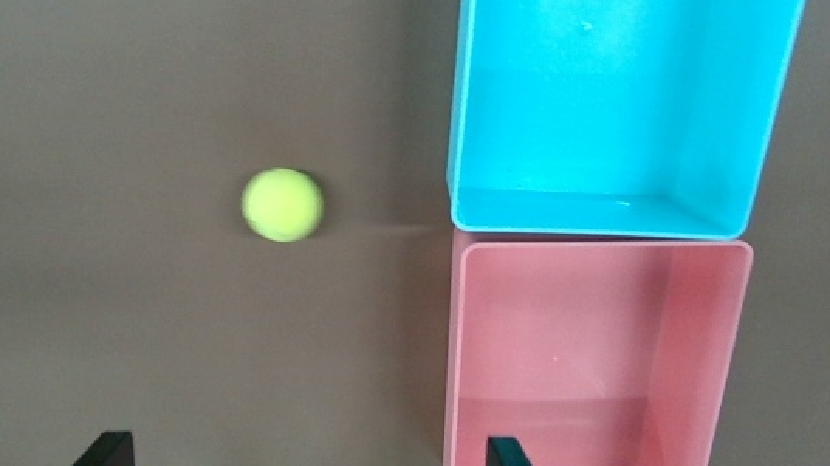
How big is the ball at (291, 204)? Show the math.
Actual size ≈ 7.5 cm
Edge pixels: (242, 204), (322, 204)
Size in pixels = 322 - 242 = 80 px
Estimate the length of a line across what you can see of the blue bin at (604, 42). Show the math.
Actual size ≈ 24.4 cm
Edge pixels: (459, 38), (792, 49)
Size in pixels = √((792 - 459)² + (49 - 38)²) = 333 px
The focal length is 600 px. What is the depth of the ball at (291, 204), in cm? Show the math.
Depth = focal length · actual size / size in pixels = 600 · 7.5 / 80 = 56.2 cm
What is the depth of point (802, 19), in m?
0.525
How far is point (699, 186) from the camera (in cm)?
53.3
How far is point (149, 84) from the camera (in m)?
0.545
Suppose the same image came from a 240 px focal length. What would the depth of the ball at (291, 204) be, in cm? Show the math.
Depth = focal length · actual size / size in pixels = 240 · 7.5 / 80 = 22.5 cm
